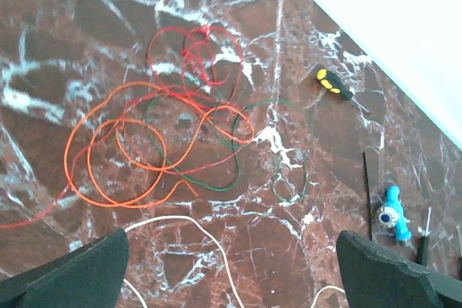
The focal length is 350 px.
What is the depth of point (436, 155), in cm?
79.2
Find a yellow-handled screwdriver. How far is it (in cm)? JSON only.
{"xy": [328, 79], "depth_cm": 55.7}
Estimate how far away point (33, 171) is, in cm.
31.0
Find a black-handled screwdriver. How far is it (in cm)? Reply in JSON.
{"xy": [424, 242], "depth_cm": 68.6}
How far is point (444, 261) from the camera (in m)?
0.74
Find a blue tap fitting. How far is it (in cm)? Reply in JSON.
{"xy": [390, 215], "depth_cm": 58.2}
